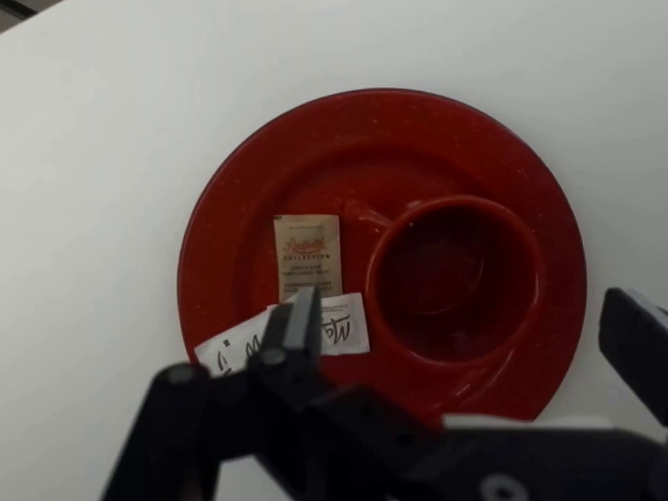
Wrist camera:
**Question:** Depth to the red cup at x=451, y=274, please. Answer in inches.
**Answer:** 13.3 inches

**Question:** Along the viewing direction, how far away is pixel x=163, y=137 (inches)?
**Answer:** 13.4 inches

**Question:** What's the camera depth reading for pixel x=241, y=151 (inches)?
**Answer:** 12.5 inches

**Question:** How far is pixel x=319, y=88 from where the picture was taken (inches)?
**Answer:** 13.0 inches

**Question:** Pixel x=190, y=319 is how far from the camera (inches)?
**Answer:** 13.6 inches

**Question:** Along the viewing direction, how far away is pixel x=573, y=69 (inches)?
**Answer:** 12.6 inches

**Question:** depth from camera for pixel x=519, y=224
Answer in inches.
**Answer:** 9.8 inches

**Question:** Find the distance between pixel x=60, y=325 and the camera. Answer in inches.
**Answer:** 14.3 inches

